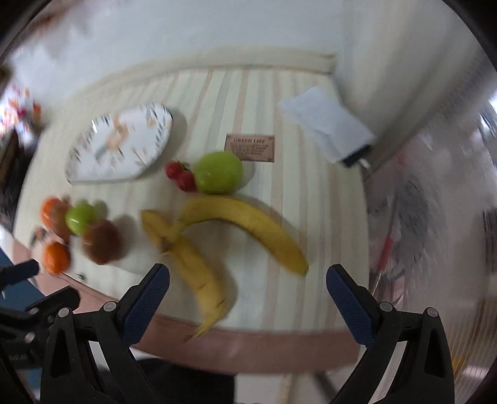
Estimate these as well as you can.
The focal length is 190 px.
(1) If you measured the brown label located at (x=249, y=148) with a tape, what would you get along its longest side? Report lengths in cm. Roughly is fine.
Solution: Looks like 7 centimetres.
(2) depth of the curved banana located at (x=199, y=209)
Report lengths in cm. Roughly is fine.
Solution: 22 centimetres, roughly.
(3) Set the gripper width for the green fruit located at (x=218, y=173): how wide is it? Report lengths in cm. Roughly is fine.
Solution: Probably around 6 centimetres.
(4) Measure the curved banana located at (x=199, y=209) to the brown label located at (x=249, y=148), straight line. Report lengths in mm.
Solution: I'd say 122 millimetres.
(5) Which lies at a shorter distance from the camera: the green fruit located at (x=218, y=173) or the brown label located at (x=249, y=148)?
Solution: The green fruit is closer to the camera.
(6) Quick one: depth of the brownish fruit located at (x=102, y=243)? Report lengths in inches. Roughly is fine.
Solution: 8 inches from the camera.
